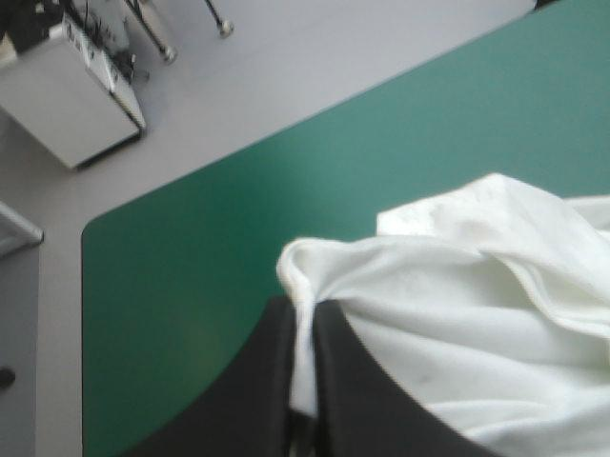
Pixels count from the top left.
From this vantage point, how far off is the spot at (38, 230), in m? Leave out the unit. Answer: 2.101
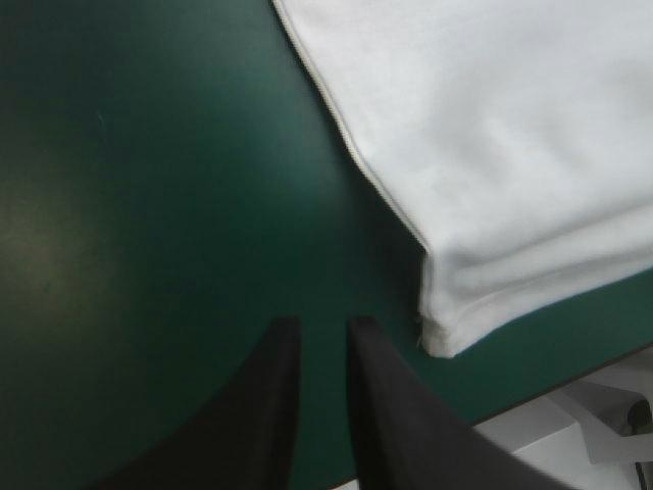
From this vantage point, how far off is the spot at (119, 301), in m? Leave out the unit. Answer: 0.182
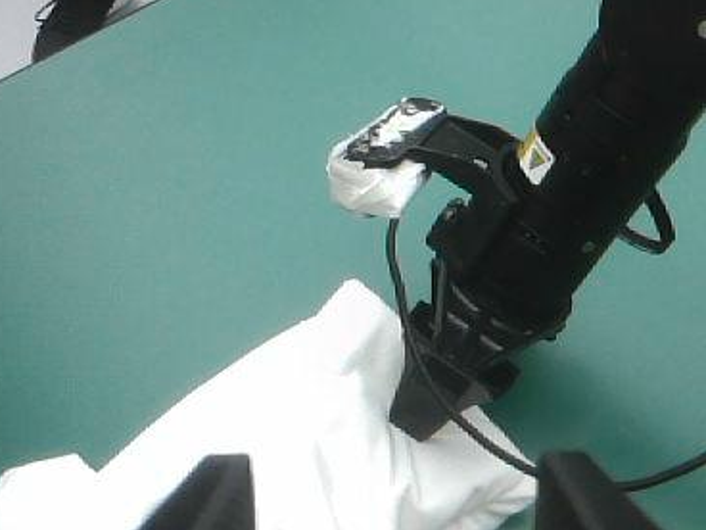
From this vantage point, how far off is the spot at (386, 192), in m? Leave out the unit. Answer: 0.396
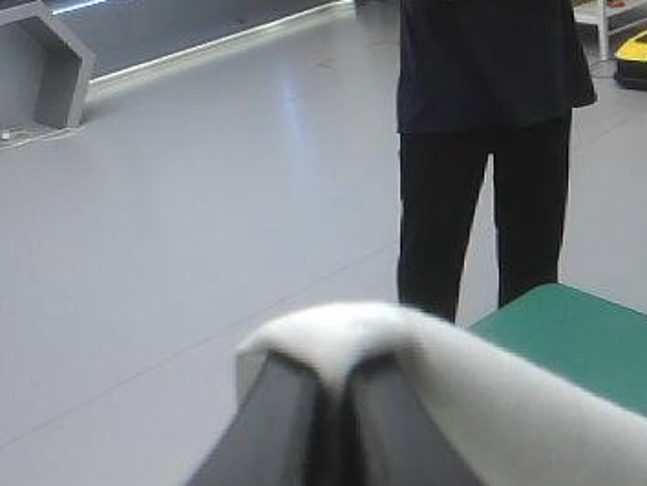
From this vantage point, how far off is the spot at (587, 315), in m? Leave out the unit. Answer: 1.180
